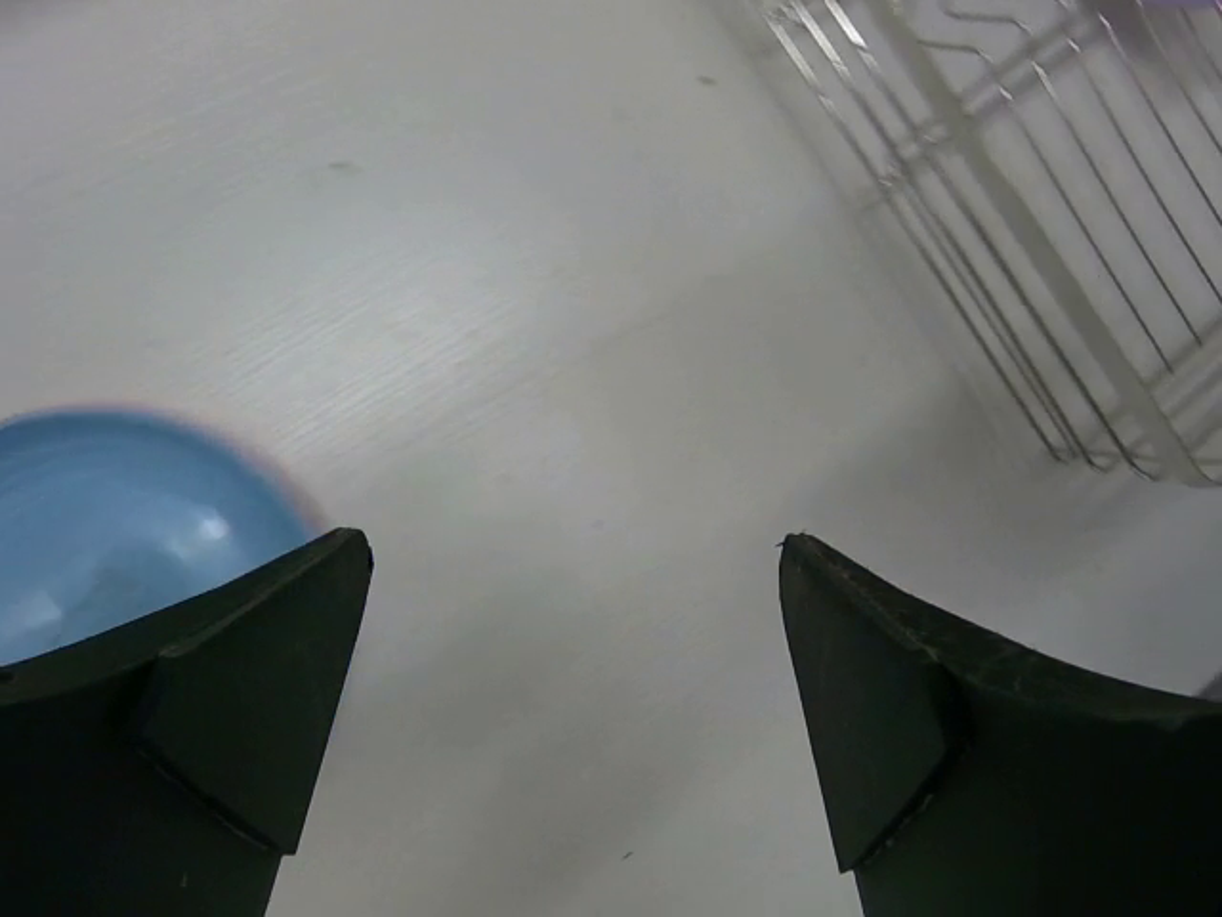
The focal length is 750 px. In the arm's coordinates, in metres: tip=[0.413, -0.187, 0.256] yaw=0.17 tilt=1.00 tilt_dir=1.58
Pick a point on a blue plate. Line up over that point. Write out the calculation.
Blue plate: pixel (134, 514)
Where the gripper would land: (480, 542)
Error right in the image ≈ -0.159 m
Error up in the image ≈ 0.012 m
Image right, in the arm's axes = (cos(yaw), sin(yaw)) = (cos(0.17), sin(0.17)) = (0.986, 0.169)
Image up, in the arm's axes = (-sin(yaw), cos(yaw)) = (-0.169, 0.986)
Move = error right × image right + error up × image up = -0.159 × (0.986, 0.169) + 0.012 × (-0.169, 0.986) = (-0.159, -0.015) m
New position = tip + move = (0.413, -0.187) + (-0.159, -0.015) = (0.254, -0.202) m
Distance to move = √((-0.159)² + (-0.015)²) = 0.160 m
Lined up already (within 0.02 m)? 0.160 ≥ 0.02, so no
